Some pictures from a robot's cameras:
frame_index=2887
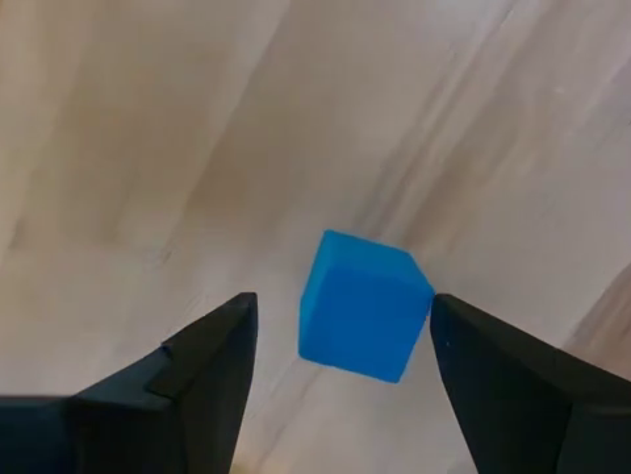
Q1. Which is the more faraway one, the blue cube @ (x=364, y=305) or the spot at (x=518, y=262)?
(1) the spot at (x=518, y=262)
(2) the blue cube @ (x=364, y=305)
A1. 1

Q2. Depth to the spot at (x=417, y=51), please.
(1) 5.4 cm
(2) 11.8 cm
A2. 2

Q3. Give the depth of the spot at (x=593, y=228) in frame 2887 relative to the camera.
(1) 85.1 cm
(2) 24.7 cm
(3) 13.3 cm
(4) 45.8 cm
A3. 3

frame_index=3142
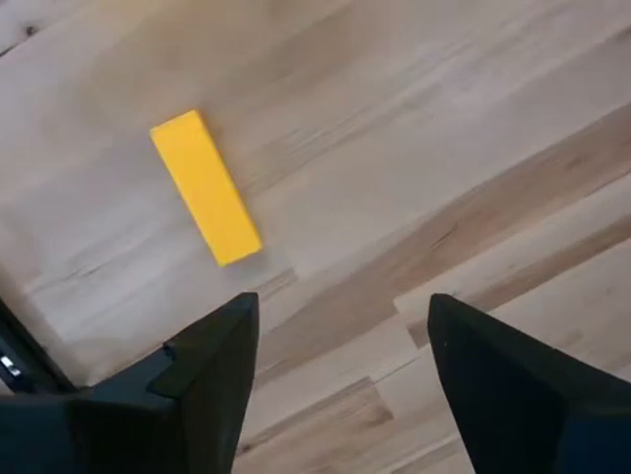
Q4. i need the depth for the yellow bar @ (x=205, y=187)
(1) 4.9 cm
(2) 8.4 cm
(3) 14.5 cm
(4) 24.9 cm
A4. 4

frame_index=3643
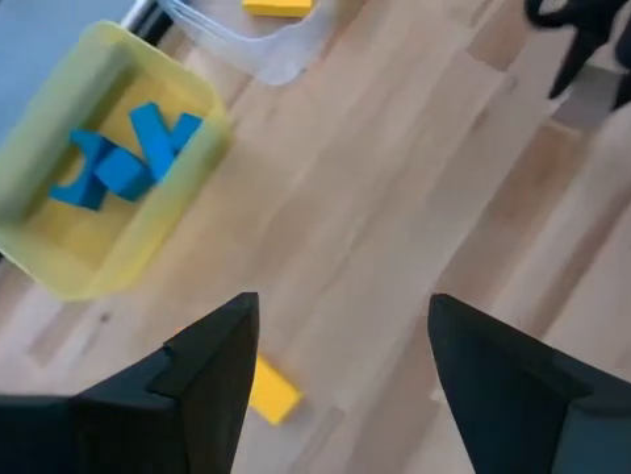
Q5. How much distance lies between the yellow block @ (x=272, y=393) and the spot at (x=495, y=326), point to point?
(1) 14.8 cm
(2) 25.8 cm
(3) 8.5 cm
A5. 2

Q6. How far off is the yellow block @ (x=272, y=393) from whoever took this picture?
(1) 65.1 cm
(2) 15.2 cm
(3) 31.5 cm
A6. 3

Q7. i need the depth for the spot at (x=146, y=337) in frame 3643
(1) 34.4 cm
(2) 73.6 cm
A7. 1

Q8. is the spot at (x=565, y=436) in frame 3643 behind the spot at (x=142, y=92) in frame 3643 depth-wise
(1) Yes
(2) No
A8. 2

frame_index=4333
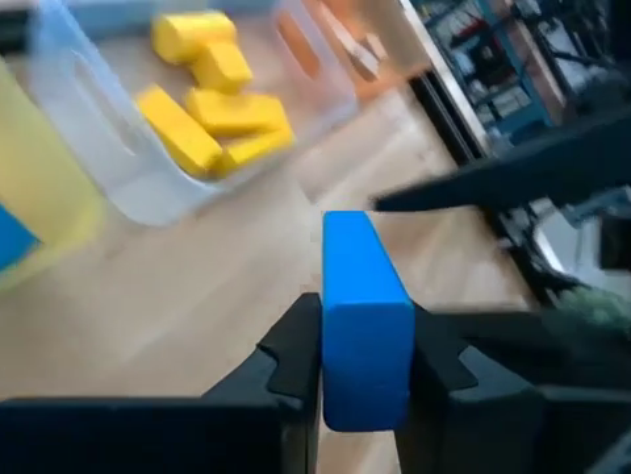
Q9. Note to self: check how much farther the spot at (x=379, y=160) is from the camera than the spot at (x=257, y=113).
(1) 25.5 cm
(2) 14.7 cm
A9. 2

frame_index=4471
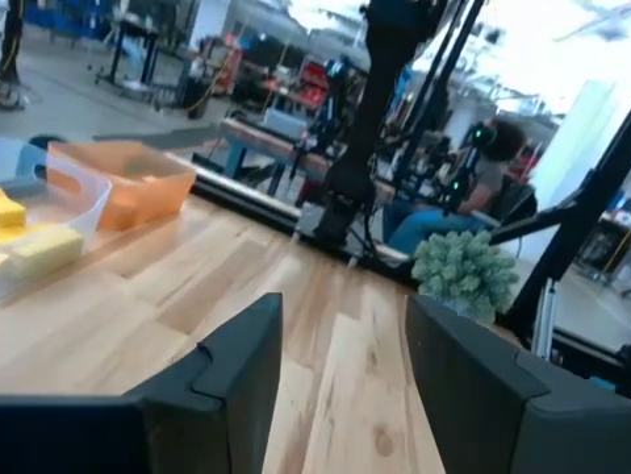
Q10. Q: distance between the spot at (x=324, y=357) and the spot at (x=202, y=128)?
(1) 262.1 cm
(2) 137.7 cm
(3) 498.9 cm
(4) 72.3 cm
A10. 3

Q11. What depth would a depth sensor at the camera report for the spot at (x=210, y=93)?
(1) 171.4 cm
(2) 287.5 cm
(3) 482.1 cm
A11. 3

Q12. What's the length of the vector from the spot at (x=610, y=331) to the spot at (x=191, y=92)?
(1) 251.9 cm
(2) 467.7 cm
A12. 2

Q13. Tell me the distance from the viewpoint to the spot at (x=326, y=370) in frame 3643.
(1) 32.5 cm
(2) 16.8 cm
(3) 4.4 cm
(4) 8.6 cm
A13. 1

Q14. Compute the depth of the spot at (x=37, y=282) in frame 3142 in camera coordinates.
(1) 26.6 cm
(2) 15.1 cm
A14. 1

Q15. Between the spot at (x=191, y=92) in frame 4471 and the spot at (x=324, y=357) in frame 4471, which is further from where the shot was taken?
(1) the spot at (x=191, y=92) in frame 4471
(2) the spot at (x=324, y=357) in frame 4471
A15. 1

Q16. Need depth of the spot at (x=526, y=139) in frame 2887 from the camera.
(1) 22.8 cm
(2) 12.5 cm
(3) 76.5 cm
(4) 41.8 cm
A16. 2

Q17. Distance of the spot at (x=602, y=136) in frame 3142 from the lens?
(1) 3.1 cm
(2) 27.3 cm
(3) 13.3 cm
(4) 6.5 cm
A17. 2

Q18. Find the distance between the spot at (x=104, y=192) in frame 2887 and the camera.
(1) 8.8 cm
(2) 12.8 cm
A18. 2

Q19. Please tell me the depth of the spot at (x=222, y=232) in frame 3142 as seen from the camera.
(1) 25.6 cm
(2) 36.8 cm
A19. 1

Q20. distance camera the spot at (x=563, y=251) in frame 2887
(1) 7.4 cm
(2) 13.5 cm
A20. 2

